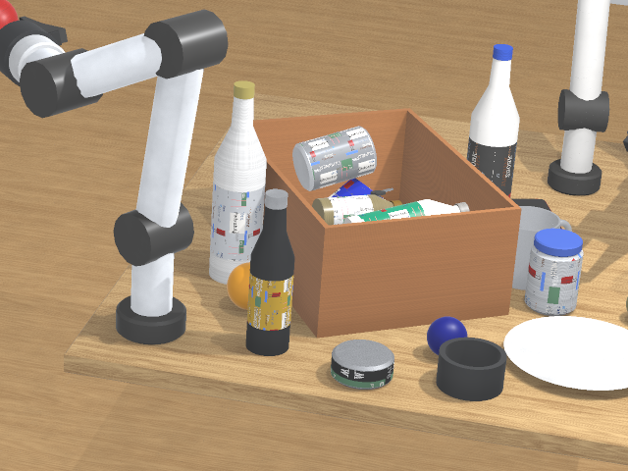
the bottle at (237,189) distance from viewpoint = 8.9 ft
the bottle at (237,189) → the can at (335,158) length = 0.6 ft
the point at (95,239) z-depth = 16.3 ft
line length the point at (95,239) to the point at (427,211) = 8.0 ft
